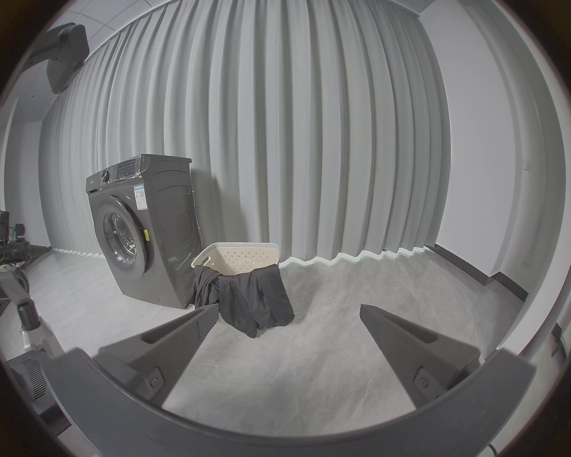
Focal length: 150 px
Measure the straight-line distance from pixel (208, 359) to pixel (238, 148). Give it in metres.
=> 1.246 metres
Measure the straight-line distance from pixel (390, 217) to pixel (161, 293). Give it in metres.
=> 1.744 metres
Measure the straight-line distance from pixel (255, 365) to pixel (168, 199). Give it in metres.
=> 0.863 metres
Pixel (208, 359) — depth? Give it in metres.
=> 0.493 metres
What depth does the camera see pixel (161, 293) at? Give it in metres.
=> 0.687 metres
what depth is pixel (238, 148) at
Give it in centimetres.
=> 100.8 centimetres
